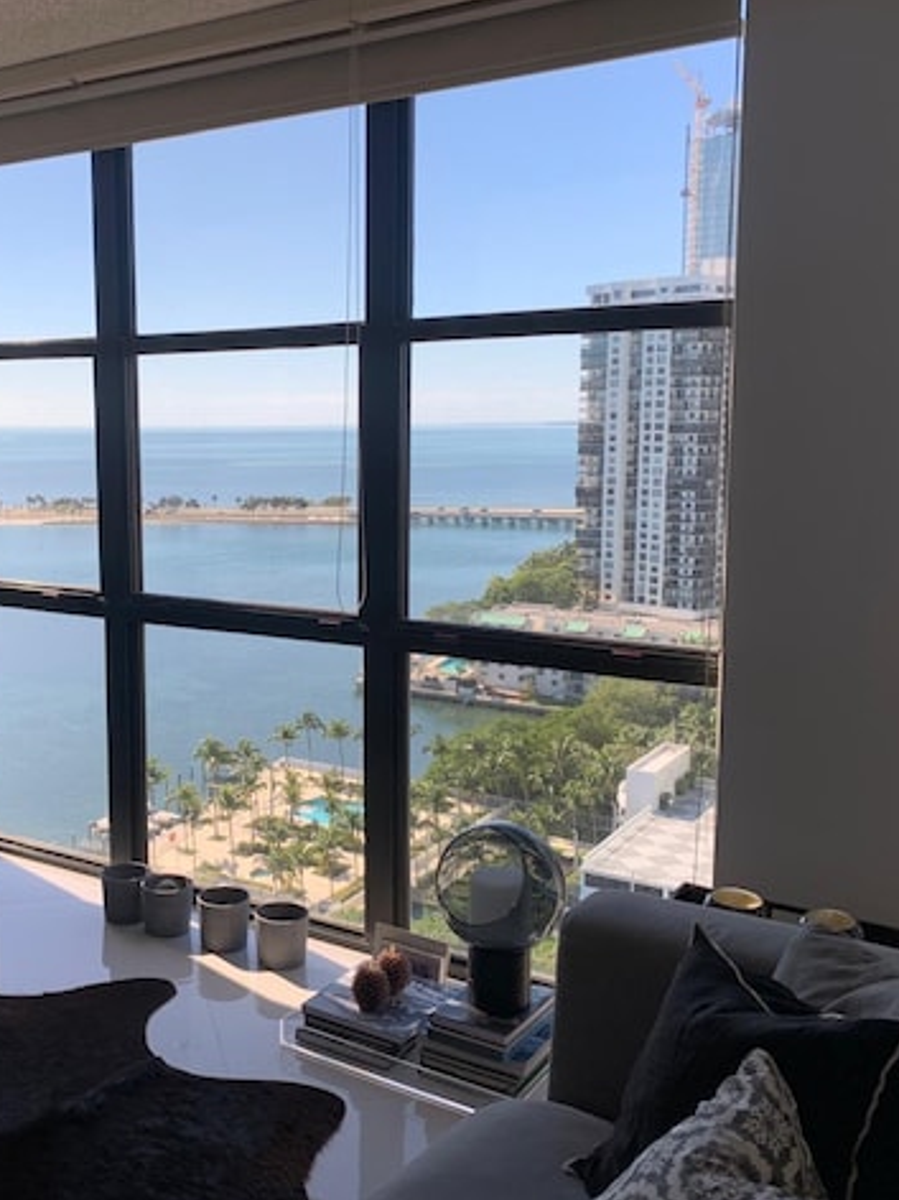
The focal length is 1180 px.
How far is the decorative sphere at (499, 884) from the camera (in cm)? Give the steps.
Edges: (433, 884), (566, 884)
Physical size ≈ 27.4 cm
Size in the image = 566 − 433 = 133 px
Depth = focal length × physical size ÷ size in the image = 1180 × 27.4 ÷ 133 = 243.1 cm
